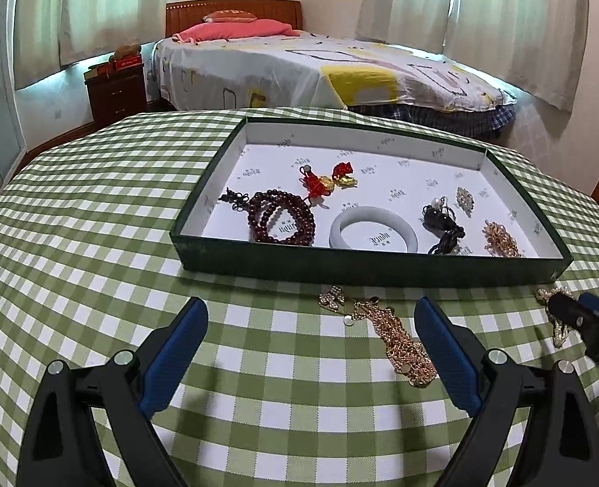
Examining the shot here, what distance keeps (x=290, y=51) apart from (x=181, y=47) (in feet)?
3.41

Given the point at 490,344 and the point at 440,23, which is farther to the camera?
the point at 440,23

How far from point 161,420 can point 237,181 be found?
0.22 m

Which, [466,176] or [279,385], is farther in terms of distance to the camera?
[466,176]

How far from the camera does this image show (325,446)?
10.9cm

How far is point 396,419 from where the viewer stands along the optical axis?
118 millimetres

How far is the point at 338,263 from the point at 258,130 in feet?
0.74

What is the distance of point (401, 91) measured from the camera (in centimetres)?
55.9

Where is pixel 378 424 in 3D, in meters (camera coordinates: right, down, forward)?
(0.040, 0.096, 0.117)

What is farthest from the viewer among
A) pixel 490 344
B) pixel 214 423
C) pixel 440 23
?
pixel 440 23

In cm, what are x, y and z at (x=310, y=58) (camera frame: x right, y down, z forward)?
(2.2, -43.5, 54.2)

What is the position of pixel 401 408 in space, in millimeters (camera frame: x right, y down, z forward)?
(54, 91, 123)

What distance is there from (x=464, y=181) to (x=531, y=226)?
10.8 cm

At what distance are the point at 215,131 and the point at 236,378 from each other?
0.33 meters

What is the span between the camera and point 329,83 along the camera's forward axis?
456 millimetres

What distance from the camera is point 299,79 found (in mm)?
491

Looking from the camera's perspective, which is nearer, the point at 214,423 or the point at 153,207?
the point at 214,423

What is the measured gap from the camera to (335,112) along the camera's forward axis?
0.46m

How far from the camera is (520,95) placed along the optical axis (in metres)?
1.04

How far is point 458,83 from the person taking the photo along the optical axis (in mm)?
886

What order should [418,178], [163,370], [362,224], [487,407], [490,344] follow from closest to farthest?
[487,407] → [163,370] → [490,344] → [362,224] → [418,178]

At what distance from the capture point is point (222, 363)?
0.14m

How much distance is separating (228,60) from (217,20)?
147.0 centimetres
